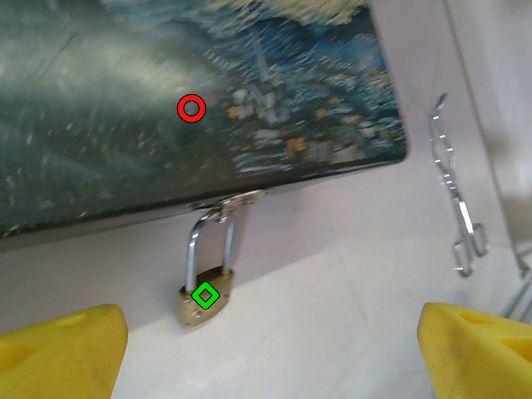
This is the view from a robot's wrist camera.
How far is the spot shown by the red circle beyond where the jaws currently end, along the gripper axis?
Around 0.036m

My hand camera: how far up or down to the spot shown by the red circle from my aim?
Up by 0.053m

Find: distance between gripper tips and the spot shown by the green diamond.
Around 0.074m

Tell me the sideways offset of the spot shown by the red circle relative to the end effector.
Left by 0.025m

